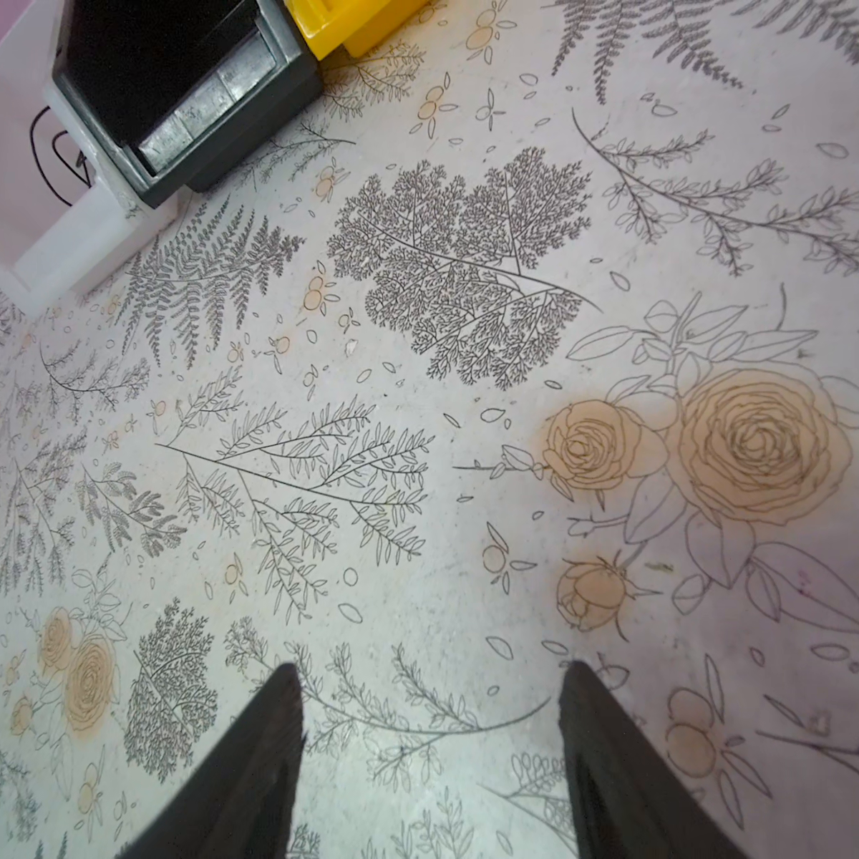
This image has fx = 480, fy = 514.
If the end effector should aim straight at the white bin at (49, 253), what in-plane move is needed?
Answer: Left 8.9 inches, up 1.6 inches.
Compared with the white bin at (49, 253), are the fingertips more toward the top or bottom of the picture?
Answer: Bottom.
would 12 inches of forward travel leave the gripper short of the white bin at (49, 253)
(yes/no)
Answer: No.
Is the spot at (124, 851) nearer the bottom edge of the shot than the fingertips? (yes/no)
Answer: Yes.
